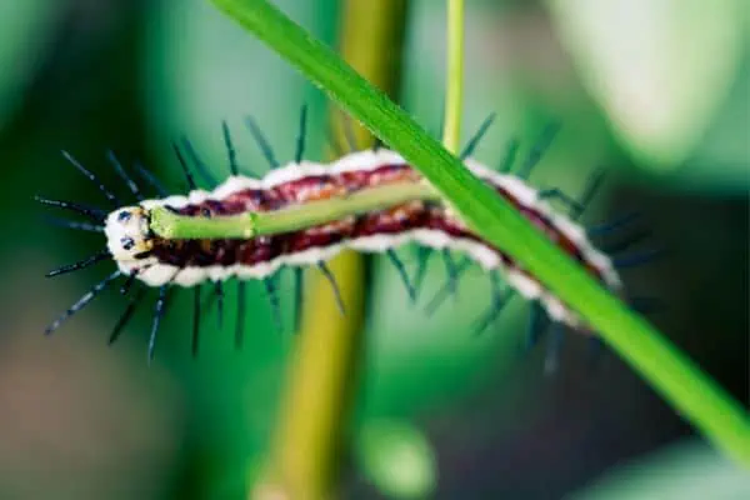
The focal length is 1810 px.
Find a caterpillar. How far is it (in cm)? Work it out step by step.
Position in the image: (318, 228)
Opposite edges: (58, 223), (623, 223)
Apparent size = 623 - 58 = 565 px
Real size ≈ 4.0 cm
Distance = focal length · real size / apparent size = 1810 · 4.0 / 565 = 12.8 cm
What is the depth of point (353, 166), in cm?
13.4
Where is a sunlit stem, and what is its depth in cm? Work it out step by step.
Position in the image: (288, 215)
Opposite edges: (155, 233), (435, 193)
Apparent size = √((435 - 155)² + (233 - 193)²) = 283 px
Real size ≈ 1.8 cm
Distance = focal length · real size / apparent size = 1810 · 1.8 / 283 = 11.5 cm
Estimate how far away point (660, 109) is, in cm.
15.3
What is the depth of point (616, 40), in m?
0.157
